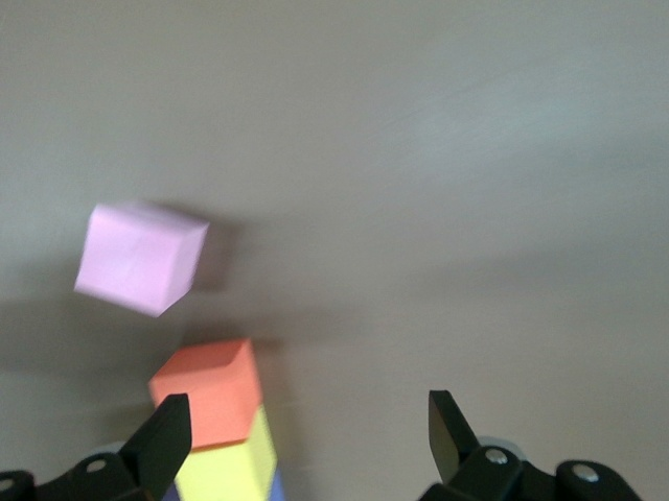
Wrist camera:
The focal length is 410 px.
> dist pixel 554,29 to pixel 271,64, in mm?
I'd say 223 mm.
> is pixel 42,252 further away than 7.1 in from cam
yes
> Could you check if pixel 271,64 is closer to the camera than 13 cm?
no
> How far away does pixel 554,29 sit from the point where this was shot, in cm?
Roughly 31.3 cm.
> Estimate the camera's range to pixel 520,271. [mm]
Depth: 345 mm.
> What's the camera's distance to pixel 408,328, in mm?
Depth: 351 mm.
